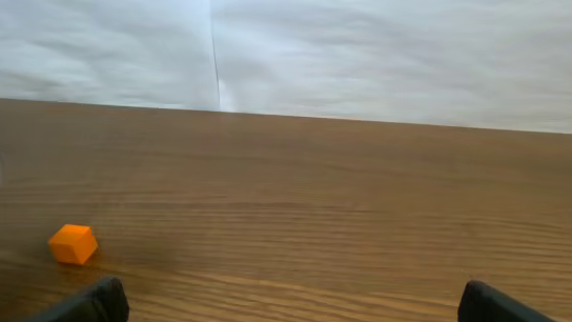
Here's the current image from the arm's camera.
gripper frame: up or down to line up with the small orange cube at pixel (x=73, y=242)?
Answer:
You'd move down.
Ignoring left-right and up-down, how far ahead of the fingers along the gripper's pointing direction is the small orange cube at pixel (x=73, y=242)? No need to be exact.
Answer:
Something like 18 cm.
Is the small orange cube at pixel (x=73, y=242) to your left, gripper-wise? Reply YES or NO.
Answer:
YES
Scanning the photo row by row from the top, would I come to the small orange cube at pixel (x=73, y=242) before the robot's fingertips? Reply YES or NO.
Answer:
YES.
